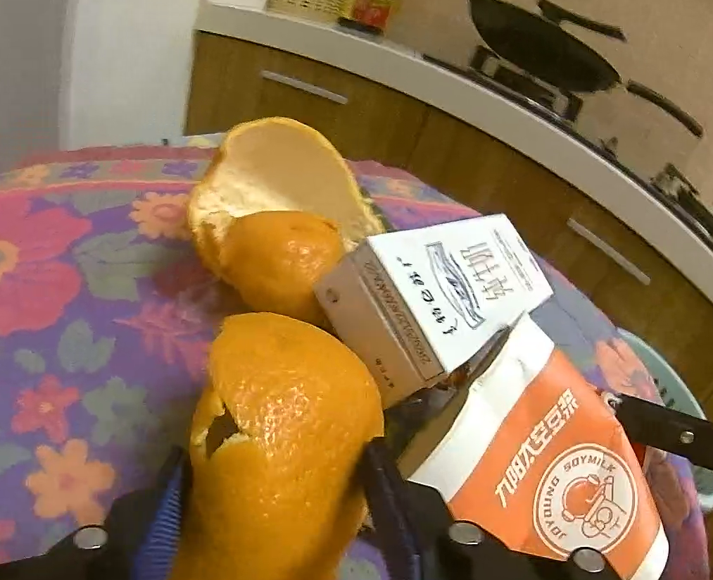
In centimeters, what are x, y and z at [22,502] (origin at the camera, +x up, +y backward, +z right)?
(-6.9, -10.0, -11.0)

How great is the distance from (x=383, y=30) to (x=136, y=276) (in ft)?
3.23

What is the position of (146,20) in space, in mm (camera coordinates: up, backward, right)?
(403, -485, -275)

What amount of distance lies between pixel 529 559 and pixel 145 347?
0.16 metres

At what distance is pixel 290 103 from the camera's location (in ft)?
1.99

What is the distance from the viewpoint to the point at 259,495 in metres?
0.09

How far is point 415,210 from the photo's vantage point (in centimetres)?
35.9

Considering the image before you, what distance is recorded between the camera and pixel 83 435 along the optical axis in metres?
0.13

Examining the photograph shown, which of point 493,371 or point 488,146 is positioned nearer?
point 493,371

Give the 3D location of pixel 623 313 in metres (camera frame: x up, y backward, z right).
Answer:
(-0.019, -0.536, 0.387)

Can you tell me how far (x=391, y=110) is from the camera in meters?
0.56

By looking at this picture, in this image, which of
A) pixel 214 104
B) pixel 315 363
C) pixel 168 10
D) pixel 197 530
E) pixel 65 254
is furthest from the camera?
pixel 214 104

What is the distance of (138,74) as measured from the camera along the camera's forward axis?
532 mm

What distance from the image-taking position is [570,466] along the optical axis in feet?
0.47

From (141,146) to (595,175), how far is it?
1.639 feet

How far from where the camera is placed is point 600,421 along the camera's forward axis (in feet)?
0.48

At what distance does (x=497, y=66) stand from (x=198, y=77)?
547 millimetres

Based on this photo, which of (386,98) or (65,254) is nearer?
(65,254)

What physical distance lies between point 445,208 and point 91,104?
48.3cm

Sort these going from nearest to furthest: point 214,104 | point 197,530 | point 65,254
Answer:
point 197,530, point 65,254, point 214,104

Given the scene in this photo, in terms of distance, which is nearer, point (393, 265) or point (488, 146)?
point (393, 265)

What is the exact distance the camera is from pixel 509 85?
694 millimetres

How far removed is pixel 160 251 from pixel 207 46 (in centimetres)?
55.2
